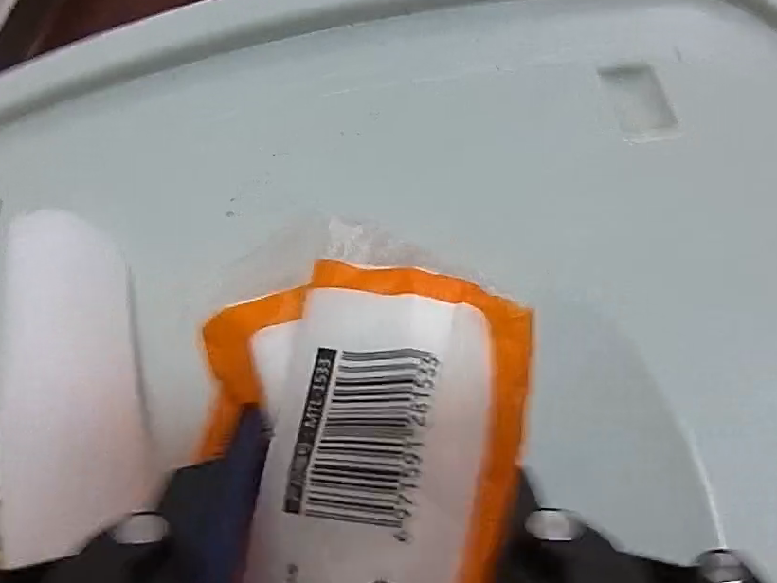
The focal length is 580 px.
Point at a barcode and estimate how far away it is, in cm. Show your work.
Pixel: (362, 458)
Edge pixels: (316, 424), (420, 443)
Size in pixels = sqrt((420 - 316)**2 + (443 - 424)**2) = 106 px
Actual size ~ 1.8 cm
Distance = focal length * actual size / size in pixels = 580 * 1.8 / 106 = 9.8 cm
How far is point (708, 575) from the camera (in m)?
0.062
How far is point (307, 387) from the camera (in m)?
0.100
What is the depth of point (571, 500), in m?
0.115
